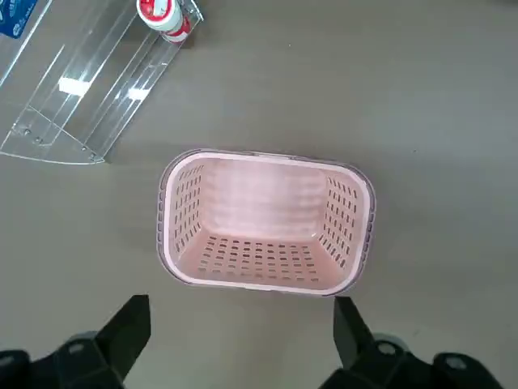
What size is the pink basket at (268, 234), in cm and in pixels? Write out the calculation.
Real size: about 30.0 cm
Opposite edges: (157, 212), (371, 231)
Size in pixels = sqrt((371 - 157)^2 + (231 - 212)^2) = 215 px
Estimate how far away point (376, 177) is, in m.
0.604
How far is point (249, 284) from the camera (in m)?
0.464
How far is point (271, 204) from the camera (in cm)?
60.5
